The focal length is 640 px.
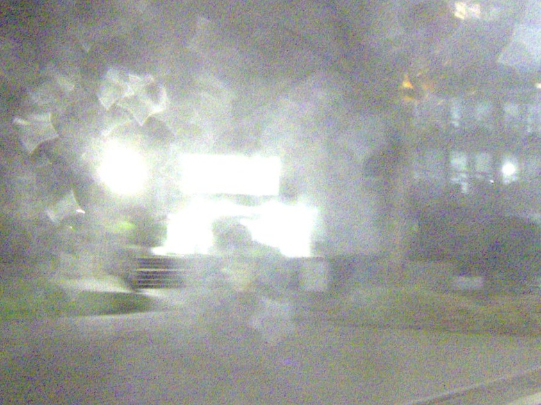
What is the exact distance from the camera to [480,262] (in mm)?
25007

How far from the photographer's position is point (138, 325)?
10822 millimetres

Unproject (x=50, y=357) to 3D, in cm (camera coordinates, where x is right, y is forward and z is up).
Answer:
(-278, 767, -188)

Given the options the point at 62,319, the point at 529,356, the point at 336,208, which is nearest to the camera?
the point at 529,356

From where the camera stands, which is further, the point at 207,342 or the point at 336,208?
the point at 336,208

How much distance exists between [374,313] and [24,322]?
21.4 feet

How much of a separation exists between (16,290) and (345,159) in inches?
945

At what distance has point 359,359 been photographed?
28.9 feet

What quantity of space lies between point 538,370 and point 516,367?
13.9 inches

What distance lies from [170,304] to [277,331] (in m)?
4.49

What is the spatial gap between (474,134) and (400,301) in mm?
31771

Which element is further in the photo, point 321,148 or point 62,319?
point 321,148

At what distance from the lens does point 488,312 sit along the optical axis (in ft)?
41.3

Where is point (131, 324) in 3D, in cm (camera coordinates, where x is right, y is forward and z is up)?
(-239, 1067, -203)

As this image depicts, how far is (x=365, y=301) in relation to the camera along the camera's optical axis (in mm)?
12744

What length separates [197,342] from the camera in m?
9.28

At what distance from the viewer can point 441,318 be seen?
1245cm

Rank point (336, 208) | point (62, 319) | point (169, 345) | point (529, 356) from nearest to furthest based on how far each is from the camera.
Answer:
point (169, 345), point (529, 356), point (62, 319), point (336, 208)

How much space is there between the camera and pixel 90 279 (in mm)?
21916

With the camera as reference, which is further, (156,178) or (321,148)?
(156,178)

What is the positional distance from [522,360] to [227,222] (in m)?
21.4

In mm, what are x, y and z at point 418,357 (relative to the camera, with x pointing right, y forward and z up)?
(2053, 9143, -2107)

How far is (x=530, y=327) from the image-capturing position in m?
12.3
